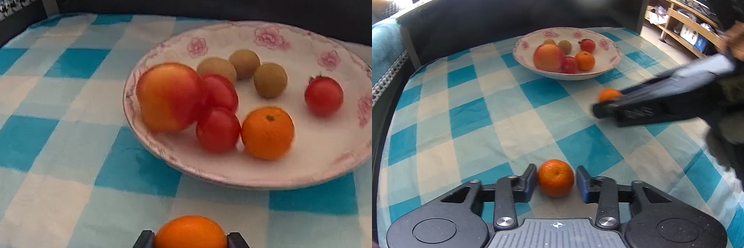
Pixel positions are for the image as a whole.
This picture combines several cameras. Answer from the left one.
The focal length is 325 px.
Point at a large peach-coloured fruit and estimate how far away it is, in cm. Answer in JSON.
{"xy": [171, 97], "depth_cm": 17.8}
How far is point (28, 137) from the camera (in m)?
0.237
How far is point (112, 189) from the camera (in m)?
0.201
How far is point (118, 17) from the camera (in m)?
0.362
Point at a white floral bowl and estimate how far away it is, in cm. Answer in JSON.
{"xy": [338, 162], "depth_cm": 16.5}
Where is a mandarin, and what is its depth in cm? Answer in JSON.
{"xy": [267, 133], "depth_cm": 18.1}
